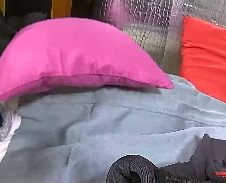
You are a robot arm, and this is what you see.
Checking: how far is the grey blanket near (90, 138) from the red cushion near (221, 70)? Roughly is fine. -> ~55 cm
Checking: how far is the pink pillow near (73, 59) from the surface at (121, 80)? Roughly is fine. -> ~11 cm
Checking: how far is the surface at (25, 167) from the surface at (16, 50)? Roughly is fine. -> ~23 cm
Checking: how far is the surface at (27, 177) from the surface at (159, 106)? Roughly is fine. -> ~34 cm
Checking: how far is the surface at (162, 153) from the surface at (97, 82)? Roughly is fine. -> ~20 cm
Tell me whether the red cushion near (221, 70) is closer to the camera than the grey blanket near (90, 138). (yes/no) -> no
Given 20 cm, is the pink pillow near (73, 59) nearer the camera than that? (yes/no) -> no
Camera distance of the surface at (162, 153)? Roughly is fine. -> ~34 cm
